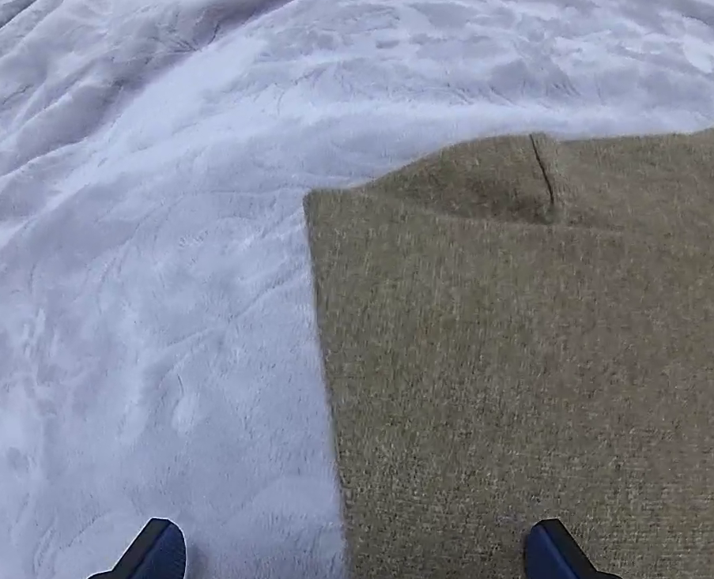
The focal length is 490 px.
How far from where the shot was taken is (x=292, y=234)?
0.545 ft

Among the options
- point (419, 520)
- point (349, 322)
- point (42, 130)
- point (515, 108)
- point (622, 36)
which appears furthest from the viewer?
point (42, 130)

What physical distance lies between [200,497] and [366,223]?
9.7cm

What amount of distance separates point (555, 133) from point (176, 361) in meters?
0.160

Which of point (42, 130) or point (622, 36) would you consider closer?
point (622, 36)

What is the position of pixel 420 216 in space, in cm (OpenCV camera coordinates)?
(2.0, -2.4, 15.5)

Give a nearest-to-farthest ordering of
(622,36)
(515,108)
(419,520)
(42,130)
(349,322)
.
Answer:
(419,520), (349,322), (515,108), (622,36), (42,130)

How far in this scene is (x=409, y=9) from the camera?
232 millimetres

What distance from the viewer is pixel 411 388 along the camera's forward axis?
12.3 centimetres

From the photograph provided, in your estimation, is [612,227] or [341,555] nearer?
[341,555]

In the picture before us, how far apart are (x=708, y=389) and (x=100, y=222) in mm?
223

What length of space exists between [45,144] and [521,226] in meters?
0.263

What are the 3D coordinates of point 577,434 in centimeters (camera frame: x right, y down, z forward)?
(5.5, 3.3, 10.8)

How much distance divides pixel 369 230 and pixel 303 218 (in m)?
0.027

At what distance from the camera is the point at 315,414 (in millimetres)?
131

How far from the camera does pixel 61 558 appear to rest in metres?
0.114

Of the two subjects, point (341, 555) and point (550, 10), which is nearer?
point (341, 555)

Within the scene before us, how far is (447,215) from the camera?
15.5 centimetres

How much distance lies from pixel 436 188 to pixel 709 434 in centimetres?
11.4

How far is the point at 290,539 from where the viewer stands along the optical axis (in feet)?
0.366

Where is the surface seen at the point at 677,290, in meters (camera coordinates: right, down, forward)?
(0.097, -0.005, 0.128)

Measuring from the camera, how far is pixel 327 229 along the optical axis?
0.520 feet

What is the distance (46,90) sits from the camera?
0.275 metres
